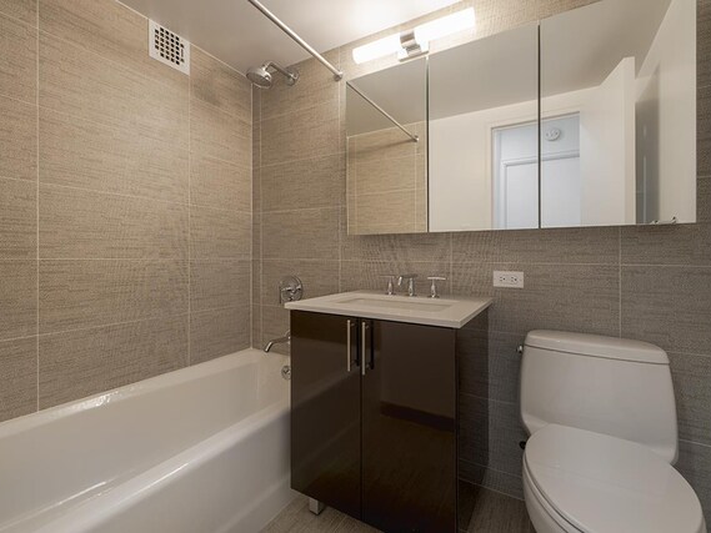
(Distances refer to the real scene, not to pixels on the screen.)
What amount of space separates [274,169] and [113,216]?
0.95m

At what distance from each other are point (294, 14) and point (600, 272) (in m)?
1.86

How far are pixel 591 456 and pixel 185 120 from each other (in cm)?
236

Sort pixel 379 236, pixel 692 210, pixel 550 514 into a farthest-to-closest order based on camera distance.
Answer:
pixel 379 236 > pixel 692 210 > pixel 550 514

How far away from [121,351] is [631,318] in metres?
2.25

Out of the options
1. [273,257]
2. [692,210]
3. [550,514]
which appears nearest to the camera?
[550,514]

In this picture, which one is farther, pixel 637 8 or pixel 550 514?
pixel 637 8

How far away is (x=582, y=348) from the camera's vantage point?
1.25 m

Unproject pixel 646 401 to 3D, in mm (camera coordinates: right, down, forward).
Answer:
(994, 460, 1152)

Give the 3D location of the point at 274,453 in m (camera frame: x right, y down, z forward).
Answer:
(-0.35, 0.82, 1.50)

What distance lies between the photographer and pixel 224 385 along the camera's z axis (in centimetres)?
200

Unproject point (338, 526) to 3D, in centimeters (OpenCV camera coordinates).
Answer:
(-7, 109, 144)

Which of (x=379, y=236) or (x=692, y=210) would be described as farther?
(x=379, y=236)

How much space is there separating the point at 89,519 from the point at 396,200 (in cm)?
163

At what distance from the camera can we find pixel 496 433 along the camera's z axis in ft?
5.20

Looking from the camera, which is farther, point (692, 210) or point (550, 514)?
point (692, 210)

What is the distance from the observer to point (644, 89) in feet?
4.08

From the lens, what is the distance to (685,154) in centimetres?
115

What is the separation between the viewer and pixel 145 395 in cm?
166

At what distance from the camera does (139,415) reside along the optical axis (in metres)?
1.63

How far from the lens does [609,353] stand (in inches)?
47.5

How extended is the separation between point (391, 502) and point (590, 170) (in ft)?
4.86

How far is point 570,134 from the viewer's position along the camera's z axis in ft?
4.45
